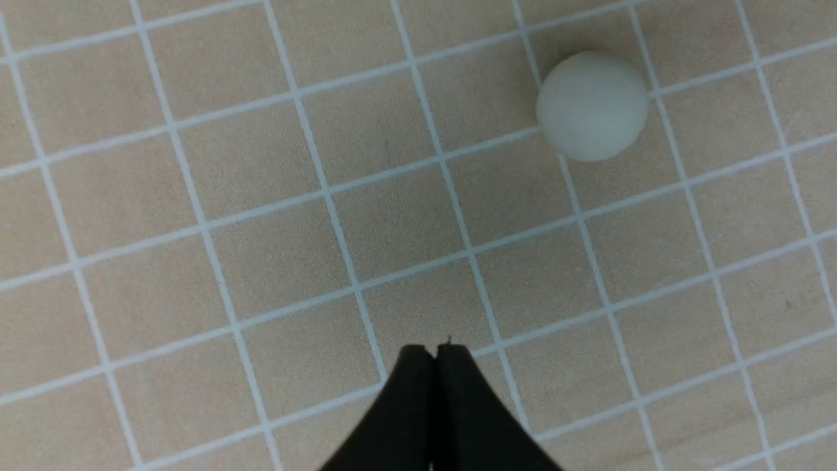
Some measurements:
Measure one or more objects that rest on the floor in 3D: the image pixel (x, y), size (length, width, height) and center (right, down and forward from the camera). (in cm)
- white ball: [592, 106], [3.7, 3.6, 3.6], [6.1, -4.6, 22.6] cm

